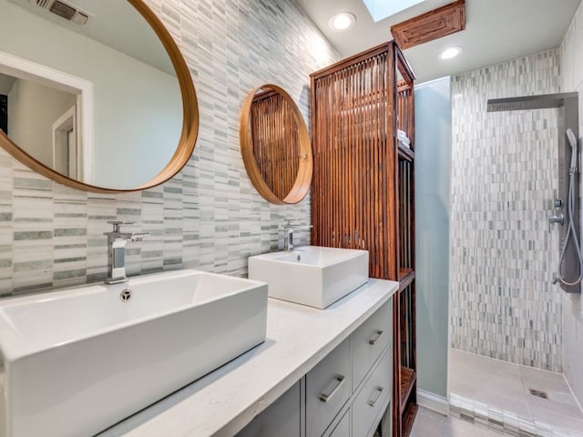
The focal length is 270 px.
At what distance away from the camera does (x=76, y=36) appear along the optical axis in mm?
739

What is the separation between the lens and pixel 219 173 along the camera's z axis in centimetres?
109

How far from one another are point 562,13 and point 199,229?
2509mm

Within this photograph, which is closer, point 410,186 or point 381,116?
point 381,116

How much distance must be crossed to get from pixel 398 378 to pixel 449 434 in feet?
2.09

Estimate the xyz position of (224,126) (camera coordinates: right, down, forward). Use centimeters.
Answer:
(-27, -38, 111)

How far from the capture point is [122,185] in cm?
80

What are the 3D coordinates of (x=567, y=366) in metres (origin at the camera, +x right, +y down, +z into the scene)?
(1.99, 1.06, 1.96)

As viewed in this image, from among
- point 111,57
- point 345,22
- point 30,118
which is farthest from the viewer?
point 345,22

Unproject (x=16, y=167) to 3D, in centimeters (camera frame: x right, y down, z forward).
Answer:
(-64, -12, 64)

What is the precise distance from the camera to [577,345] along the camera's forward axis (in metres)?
1.75

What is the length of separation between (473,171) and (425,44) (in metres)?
1.14

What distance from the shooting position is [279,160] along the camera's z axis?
4.66ft

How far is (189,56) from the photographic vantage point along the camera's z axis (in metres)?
0.99

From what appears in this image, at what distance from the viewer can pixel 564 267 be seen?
1.82 metres

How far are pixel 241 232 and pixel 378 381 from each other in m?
0.85

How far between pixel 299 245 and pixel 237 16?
44.5 inches

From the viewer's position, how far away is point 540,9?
1657 mm

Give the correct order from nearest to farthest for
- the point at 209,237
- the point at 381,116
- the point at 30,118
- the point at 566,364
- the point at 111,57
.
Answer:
the point at 30,118 < the point at 111,57 < the point at 209,237 < the point at 381,116 < the point at 566,364

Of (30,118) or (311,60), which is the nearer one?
(30,118)

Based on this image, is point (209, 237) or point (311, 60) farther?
point (311, 60)

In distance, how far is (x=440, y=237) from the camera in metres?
1.82

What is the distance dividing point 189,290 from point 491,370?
255 centimetres
